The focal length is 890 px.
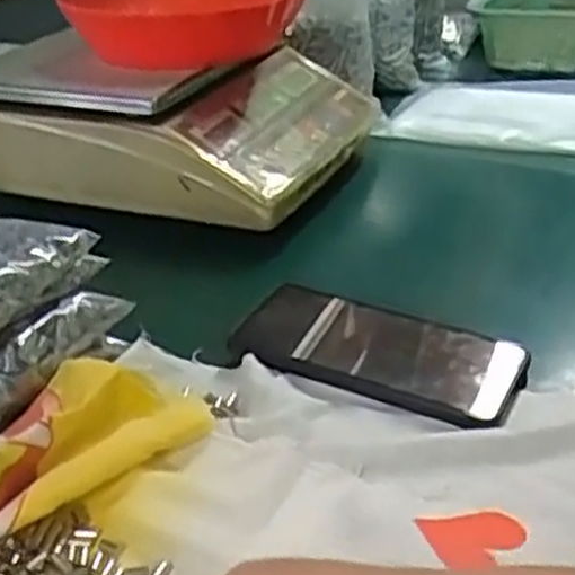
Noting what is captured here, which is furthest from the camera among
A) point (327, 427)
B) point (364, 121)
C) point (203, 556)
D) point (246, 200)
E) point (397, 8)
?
point (397, 8)

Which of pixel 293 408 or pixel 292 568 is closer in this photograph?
pixel 292 568

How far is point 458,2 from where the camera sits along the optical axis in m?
1.120

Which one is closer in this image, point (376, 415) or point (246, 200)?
point (376, 415)

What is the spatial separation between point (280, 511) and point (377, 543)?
4.7 cm

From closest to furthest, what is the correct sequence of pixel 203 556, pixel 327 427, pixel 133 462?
1. pixel 203 556
2. pixel 133 462
3. pixel 327 427

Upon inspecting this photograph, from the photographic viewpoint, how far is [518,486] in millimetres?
429

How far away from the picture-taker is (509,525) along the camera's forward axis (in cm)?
40.8

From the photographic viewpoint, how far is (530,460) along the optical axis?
446 millimetres

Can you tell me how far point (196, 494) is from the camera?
419mm

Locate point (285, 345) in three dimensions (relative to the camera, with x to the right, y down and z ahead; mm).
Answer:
(-1, 36, 552)

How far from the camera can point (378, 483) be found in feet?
1.429

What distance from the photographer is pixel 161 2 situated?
77.4 cm

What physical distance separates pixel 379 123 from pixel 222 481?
0.529 metres

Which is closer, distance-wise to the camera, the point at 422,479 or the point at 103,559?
the point at 103,559

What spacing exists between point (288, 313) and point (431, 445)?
5.83 inches

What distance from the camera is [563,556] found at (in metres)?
0.394

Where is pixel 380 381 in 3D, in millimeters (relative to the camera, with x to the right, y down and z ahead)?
(51, 52, 493)

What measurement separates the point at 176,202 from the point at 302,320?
0.545ft

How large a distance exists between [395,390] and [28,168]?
38.9 centimetres

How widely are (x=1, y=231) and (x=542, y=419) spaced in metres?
0.305

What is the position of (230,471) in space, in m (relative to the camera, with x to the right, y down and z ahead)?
(-0.028, 0.091, 0.436)

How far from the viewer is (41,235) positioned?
47.7 centimetres
